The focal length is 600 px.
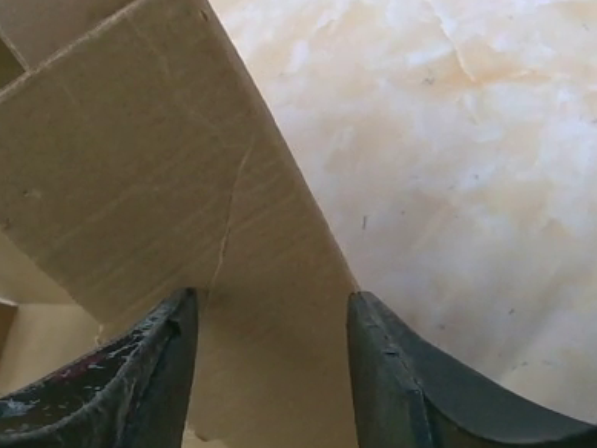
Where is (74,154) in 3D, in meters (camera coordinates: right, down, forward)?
(-0.048, -0.015, 0.126)

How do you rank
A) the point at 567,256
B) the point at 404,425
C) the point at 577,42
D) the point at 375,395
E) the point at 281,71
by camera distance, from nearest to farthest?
the point at 404,425 → the point at 375,395 → the point at 567,256 → the point at 577,42 → the point at 281,71

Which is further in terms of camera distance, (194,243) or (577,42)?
(577,42)

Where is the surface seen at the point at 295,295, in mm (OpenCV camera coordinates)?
(-1, 19, 162)

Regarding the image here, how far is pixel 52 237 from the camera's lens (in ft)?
0.436

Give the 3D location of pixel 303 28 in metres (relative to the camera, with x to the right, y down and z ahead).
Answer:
(0.003, -0.125, 0.385)

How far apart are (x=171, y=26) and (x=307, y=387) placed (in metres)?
0.111

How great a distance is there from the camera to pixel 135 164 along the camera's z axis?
0.433ft

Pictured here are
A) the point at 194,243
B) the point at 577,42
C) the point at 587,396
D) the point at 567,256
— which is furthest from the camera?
the point at 577,42

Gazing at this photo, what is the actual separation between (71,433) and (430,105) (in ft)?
0.895

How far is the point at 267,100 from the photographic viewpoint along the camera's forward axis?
372 mm

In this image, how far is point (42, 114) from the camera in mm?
120

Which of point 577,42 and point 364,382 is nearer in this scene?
point 364,382

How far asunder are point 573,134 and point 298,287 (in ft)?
0.537

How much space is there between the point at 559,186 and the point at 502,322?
0.063 m

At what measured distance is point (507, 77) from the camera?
289 mm

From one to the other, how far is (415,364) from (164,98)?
0.074 meters

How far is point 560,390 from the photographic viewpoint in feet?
0.719

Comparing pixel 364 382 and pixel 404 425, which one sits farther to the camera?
pixel 364 382

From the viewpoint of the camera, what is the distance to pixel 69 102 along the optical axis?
0.396 feet

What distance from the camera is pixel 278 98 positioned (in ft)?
1.205

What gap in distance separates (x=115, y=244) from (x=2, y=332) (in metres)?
0.277

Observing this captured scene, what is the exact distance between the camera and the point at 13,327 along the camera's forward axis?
1.219 feet
